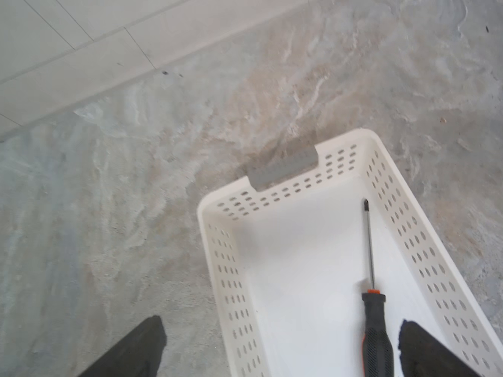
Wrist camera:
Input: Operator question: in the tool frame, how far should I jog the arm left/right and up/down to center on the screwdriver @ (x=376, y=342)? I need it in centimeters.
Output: You'd move 9.2 cm to the right and 17.2 cm down.
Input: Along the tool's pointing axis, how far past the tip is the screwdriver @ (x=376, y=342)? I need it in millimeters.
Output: Looks like 96 mm.
